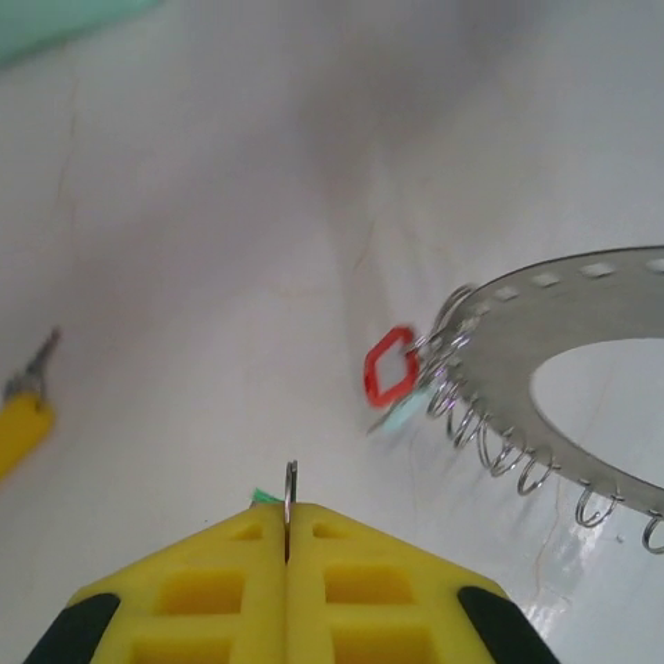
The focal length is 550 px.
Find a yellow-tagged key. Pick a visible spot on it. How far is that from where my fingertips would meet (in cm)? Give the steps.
Where the fingertips would meet: at (289, 533), depth ≈ 9.4 cm
Yellow-tagged key: at (0, 441), depth ≈ 22.3 cm
Ahead = object depth − fingertip depth = 22.3 − 9.4 = 12.9 cm
Right of the fingertips ≈ -11.7 cm
Down from the fingertips ≈ 1.1 cm
Distance = √(ahead² + right² + down²) = √(12.9² + (-11.7)² + 1.1²) = 17.5 cm
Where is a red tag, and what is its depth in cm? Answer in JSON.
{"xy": [390, 368], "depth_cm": 25.1}
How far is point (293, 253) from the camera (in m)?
0.275
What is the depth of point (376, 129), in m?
0.315
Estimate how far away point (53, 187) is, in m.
0.285
